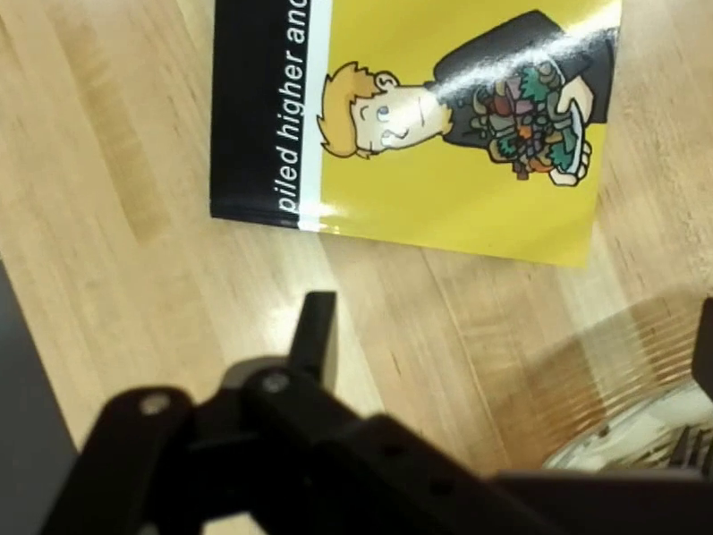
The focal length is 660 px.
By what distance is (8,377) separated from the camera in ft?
5.883

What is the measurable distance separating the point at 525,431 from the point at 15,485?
1.891 m

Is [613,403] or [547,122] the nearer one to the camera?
[547,122]

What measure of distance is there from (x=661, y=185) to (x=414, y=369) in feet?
0.489

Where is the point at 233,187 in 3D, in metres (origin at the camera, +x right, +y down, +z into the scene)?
(-0.063, -0.041, 0.341)

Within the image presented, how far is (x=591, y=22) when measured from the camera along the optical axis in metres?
0.268

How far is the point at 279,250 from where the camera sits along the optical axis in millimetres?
353

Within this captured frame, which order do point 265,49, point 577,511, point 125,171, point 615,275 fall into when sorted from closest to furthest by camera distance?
1. point 577,511
2. point 615,275
3. point 265,49
4. point 125,171

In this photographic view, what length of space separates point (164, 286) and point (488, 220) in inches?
7.59

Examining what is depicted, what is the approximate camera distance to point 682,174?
0.278 meters

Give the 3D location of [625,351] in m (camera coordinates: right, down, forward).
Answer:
(0.126, 0.039, 0.299)

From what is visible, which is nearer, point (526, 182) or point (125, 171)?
point (526, 182)

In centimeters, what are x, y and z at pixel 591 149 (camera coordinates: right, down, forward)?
(10.2, -5.1, 27.8)

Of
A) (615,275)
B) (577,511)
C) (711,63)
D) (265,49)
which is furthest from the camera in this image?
(265,49)

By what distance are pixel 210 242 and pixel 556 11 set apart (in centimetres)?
21.3

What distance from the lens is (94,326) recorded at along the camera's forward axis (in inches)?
15.97

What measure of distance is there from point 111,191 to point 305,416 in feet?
1.037

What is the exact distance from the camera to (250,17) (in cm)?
32.0

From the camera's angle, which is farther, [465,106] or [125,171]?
[125,171]

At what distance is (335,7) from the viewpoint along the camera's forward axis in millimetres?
304

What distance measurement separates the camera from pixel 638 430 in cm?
27.3

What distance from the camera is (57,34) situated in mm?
379

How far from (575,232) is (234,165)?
171mm
